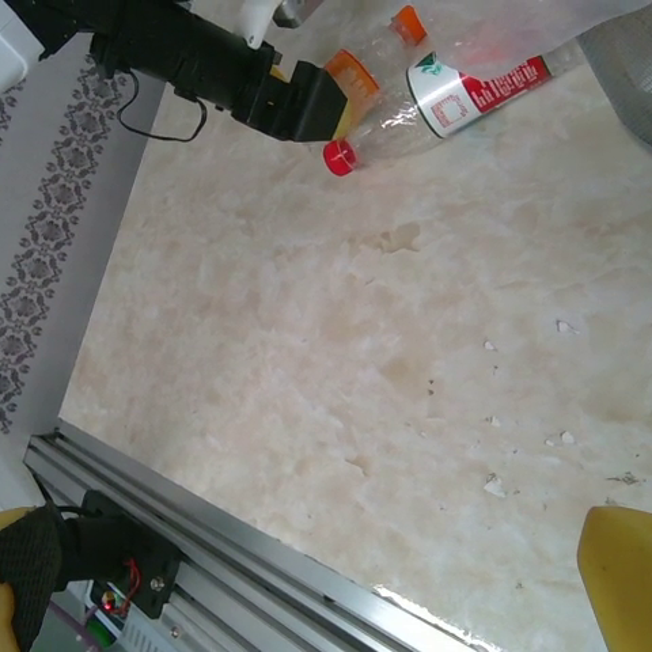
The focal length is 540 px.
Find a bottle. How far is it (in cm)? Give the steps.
Position in the image: (433, 101)
Edge pixels: (424, 56), (464, 127)
Span in the image = sqrt((464 - 424)^2 + (127 - 56)^2) = 81 px
Actual span ≈ 6.2 cm
Distance = focal length * actual span / span in the image = 540 * 6.2 / 81 = 41.3 cm
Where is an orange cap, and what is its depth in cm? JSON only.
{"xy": [406, 26], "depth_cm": 48.8}
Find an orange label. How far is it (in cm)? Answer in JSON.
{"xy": [349, 74], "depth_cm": 47.0}
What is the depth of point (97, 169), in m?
0.839
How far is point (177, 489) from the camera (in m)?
0.566
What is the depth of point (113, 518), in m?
0.582
